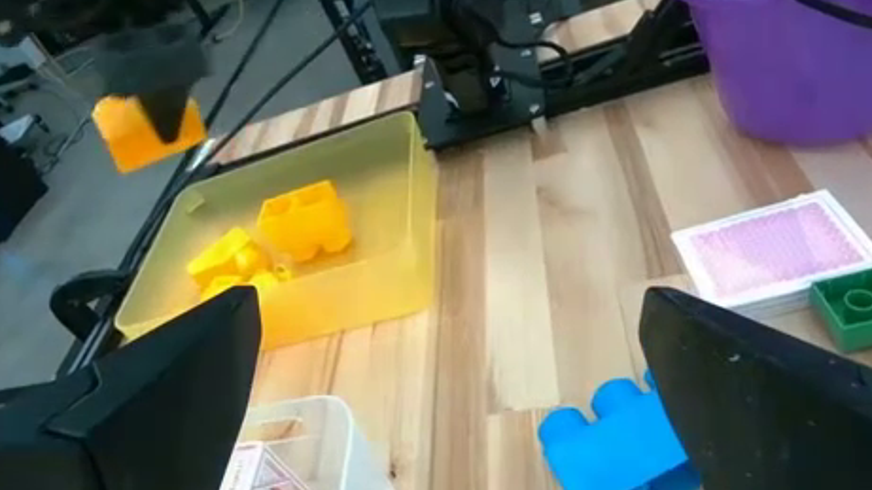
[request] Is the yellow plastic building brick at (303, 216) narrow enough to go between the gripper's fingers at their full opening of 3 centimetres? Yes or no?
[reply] No.
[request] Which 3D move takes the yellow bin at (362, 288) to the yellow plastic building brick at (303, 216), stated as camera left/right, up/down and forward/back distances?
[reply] Left: 5.4 centimetres, up: 5.0 centimetres, forward: 8.1 centimetres.
